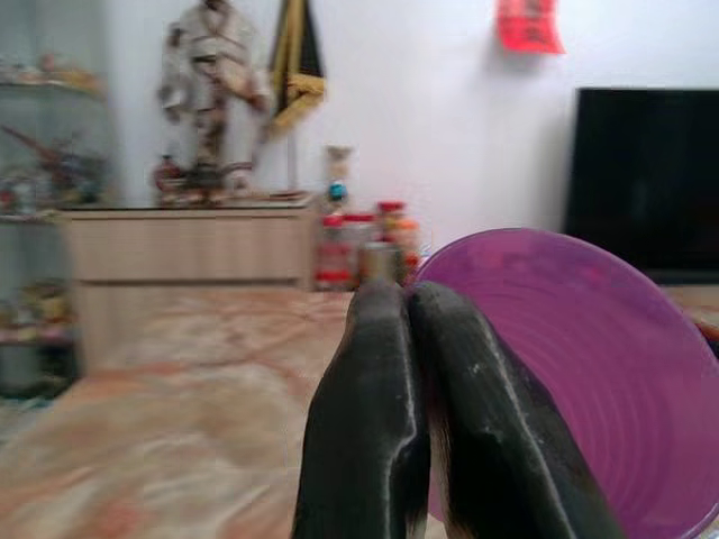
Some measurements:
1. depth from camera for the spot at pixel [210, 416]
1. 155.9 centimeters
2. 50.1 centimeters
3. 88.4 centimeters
2.
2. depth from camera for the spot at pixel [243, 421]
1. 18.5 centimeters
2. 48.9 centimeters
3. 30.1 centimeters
2.
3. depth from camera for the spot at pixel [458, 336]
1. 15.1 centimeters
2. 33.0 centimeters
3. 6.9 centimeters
3.
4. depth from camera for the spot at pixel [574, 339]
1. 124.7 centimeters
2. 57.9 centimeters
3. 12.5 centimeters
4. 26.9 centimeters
3.
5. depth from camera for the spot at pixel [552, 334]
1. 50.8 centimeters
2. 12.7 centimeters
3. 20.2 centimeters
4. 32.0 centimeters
2.
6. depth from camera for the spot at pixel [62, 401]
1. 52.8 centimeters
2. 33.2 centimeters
1.
